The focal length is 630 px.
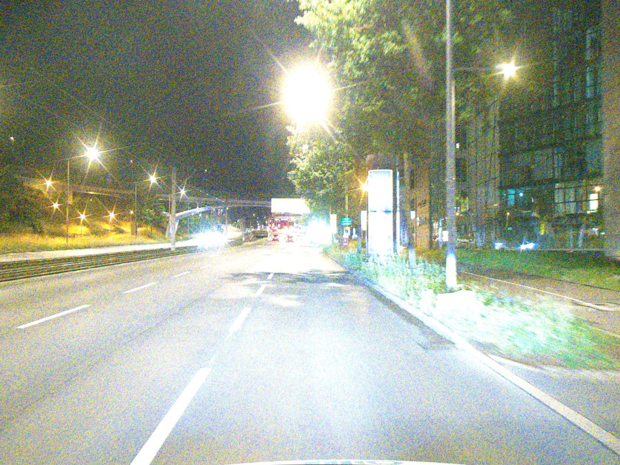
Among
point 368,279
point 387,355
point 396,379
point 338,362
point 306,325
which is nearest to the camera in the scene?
point 396,379

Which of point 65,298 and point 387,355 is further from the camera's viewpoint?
point 65,298

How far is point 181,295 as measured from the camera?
49.2 ft

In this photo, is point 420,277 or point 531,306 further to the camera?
point 420,277

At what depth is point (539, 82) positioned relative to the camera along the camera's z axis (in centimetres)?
1778

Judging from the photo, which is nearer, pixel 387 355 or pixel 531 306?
pixel 387 355

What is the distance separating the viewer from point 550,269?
2151cm

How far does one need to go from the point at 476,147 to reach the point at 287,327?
6230cm

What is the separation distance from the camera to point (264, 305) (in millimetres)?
13403

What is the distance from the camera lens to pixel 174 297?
1472cm

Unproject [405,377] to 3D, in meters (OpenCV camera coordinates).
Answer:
(1.03, 1.48, 6.73)

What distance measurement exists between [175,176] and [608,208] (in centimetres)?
3822

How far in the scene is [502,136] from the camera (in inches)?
2730

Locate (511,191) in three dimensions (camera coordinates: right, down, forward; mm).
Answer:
(21494, -4205, 66251)

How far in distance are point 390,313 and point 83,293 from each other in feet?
23.8

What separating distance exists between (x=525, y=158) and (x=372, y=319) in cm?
5945

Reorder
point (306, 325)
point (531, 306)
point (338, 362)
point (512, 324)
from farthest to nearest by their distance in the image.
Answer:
point (306, 325), point (531, 306), point (512, 324), point (338, 362)

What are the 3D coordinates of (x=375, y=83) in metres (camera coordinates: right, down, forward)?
(1.92, -4.16, 18.27)

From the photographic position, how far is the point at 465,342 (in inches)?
344

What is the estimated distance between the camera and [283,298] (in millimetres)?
14861

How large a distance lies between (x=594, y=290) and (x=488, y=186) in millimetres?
46447

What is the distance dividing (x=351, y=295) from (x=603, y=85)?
18090mm

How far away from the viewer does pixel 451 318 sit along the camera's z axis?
10.3 m
